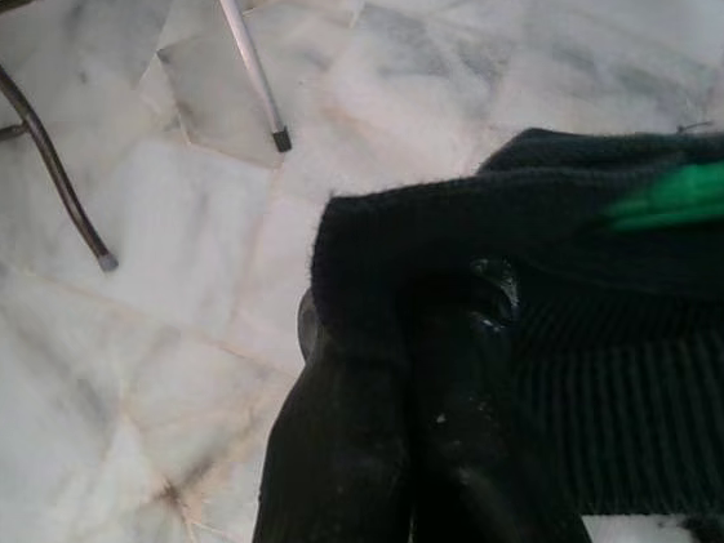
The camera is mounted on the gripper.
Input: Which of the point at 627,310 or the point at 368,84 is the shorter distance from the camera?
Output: The point at 627,310
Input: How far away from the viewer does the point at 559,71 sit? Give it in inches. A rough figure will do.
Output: 31 in
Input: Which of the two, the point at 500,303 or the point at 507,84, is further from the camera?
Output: The point at 507,84
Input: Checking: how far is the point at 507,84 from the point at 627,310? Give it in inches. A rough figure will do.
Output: 30 in
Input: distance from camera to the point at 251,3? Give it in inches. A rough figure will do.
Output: 34 in
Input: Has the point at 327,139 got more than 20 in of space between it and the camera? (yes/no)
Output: Yes
